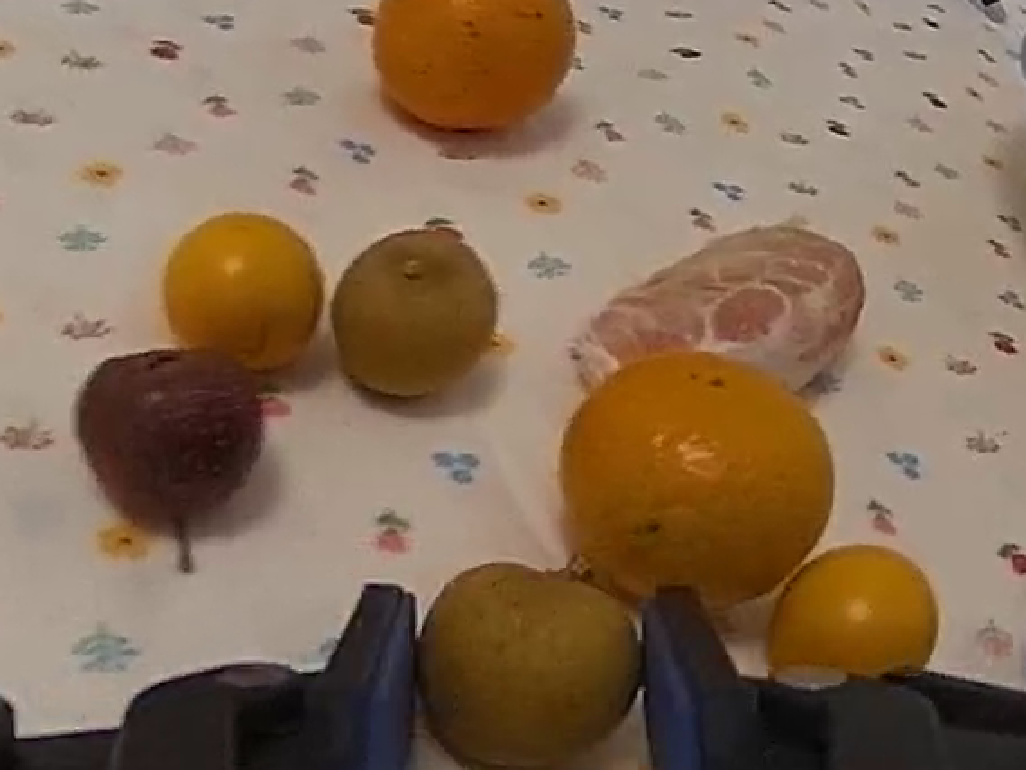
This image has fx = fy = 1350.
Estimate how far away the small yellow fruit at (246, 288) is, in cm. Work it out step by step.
Real size: about 2.5 cm
Edge pixels: (166, 260), (319, 314)
Size in the image = sqrt((319 - 166)^2 + (314 - 260)^2) = 162 px
Distance = focal length * real size / size in the image = 1350 * 2.5 / 162 = 20.8 cm
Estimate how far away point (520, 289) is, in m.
0.253
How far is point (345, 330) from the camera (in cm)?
20.7
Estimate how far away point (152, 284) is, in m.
0.221
